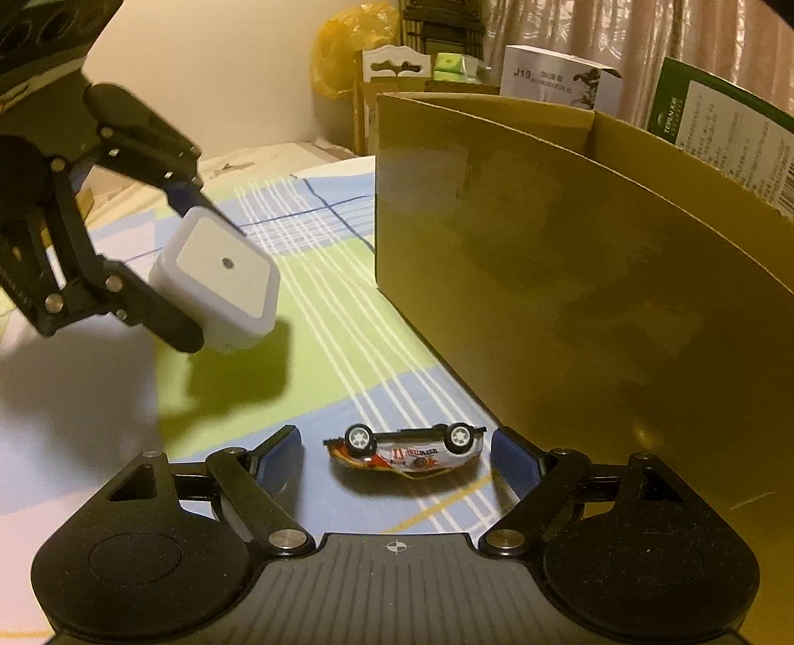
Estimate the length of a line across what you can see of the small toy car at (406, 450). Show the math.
Real size: about 5.7 cm
Edge pixels: (328, 452), (483, 450)
Apparent size = sqrt((483 - 328)^2 + (452 - 450)^2) = 155 px
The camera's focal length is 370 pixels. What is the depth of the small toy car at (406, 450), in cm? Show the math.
Depth = focal length * real size / apparent size = 370 * 5.7 / 155 = 13.6 cm
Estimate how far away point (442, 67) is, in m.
1.117
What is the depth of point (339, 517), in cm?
13.3
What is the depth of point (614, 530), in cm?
5.3
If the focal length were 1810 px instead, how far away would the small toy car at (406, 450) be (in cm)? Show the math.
Depth = focal length * real size / apparent size = 1810 * 5.7 / 155 = 66.6 cm
